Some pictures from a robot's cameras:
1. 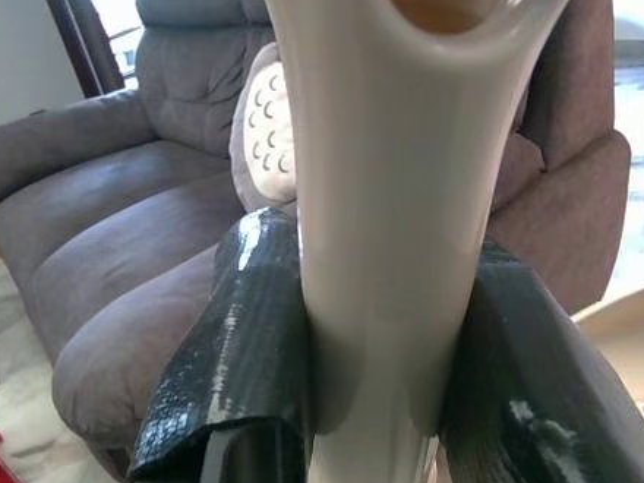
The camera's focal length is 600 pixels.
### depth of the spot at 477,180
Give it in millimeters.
62 mm

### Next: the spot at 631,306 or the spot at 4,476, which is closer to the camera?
the spot at 631,306

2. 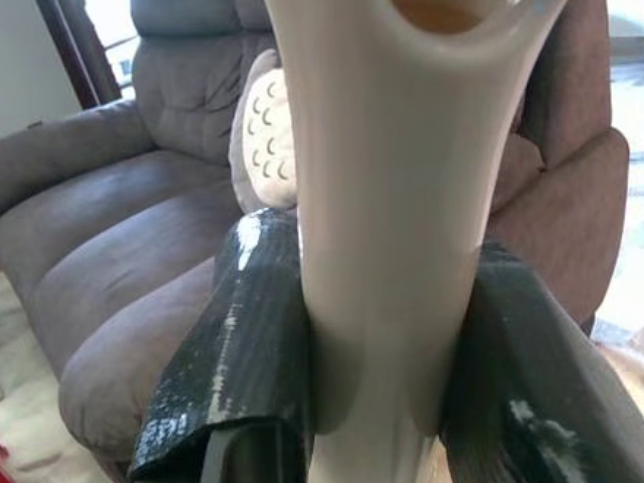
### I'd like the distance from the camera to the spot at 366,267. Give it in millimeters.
64 mm

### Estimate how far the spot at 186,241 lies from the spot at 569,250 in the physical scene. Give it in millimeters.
624 mm

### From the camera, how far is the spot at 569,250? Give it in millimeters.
932 mm

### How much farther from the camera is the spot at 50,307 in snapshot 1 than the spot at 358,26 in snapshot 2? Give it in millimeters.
934 mm

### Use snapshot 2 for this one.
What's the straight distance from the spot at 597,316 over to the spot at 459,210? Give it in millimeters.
1304 mm

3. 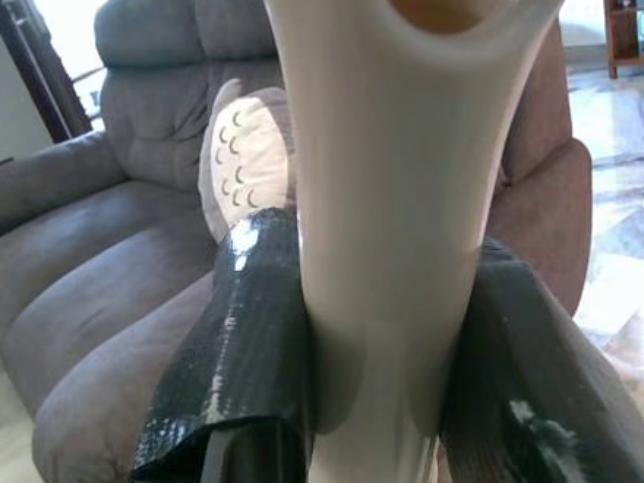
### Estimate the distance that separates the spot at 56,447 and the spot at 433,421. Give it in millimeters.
625 mm

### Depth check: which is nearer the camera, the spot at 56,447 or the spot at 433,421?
the spot at 433,421

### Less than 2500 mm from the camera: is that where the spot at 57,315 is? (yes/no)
yes

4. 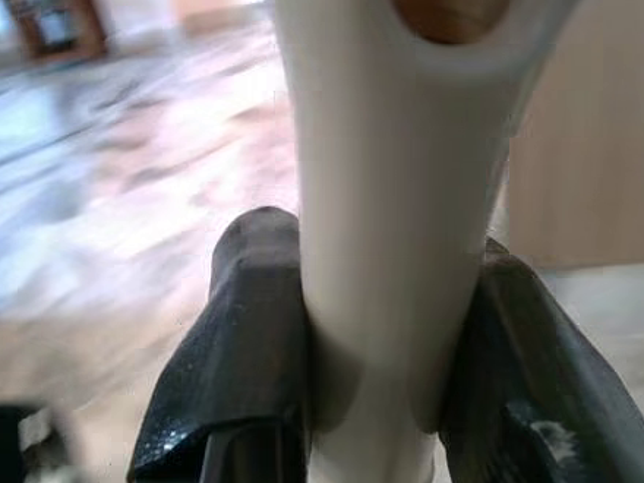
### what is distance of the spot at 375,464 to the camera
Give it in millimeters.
87 mm

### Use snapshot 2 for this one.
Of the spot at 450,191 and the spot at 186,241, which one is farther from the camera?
the spot at 186,241

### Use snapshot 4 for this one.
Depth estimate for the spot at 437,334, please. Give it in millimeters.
71 mm

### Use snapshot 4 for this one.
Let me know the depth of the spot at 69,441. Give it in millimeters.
667 mm

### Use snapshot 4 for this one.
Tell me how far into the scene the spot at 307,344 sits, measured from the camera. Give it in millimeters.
70 mm

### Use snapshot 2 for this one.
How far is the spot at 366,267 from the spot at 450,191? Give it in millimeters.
12 mm

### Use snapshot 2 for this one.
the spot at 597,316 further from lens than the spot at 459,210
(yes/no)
yes

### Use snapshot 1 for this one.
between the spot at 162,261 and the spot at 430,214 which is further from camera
the spot at 162,261

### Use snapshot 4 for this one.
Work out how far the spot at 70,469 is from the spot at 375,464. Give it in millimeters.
645 mm

